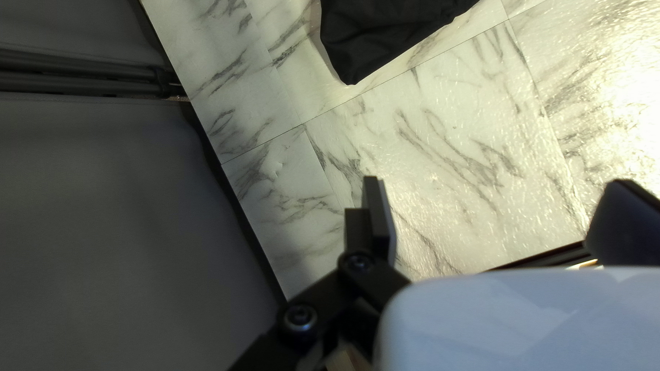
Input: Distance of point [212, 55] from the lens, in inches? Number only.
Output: 22.8
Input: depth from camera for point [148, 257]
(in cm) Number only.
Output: 44.6
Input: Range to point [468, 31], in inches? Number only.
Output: 19.2
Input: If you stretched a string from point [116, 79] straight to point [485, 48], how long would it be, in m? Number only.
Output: 0.497
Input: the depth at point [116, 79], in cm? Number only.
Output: 51.8
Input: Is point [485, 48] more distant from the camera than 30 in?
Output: nope
